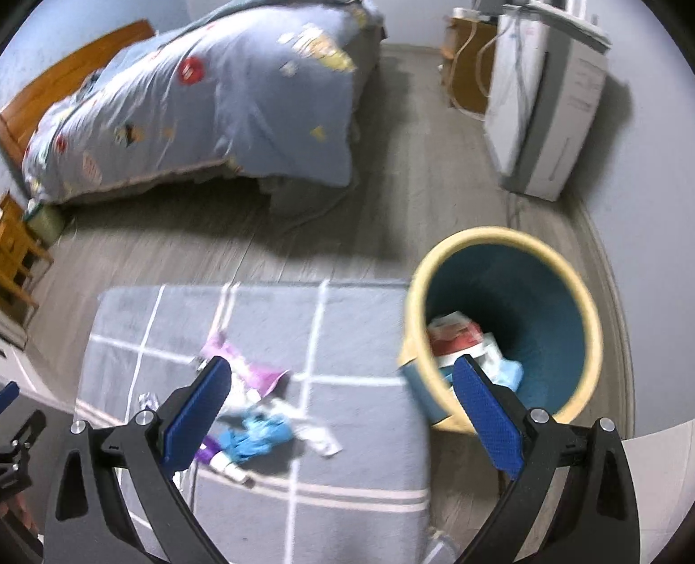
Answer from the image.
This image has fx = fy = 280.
1. Can you tell how far the point at (375,421) is from the camera? [inches] No need to be exact. Tell me briefly.
Maybe 10 inches.
2. In this image, which is closer: the point at (321,393) or the point at (338,214)? Tell me briefly.
The point at (321,393), by the look of it.
3. Work out how far the point at (261,159) is from the camera's viewpoint. [inches] No need to be exact. Tell me briefly.
Around 19 inches.
4. How long would a straight line from the point at (261,159) to the point at (321,393) be? [inches] No need to be exact. Tell me briefly.
Close to 18 inches.
5. Which is nearer to us in this shot, the point at (387,297) or the point at (164,199)? Tell me briefly.
Should be the point at (387,297).
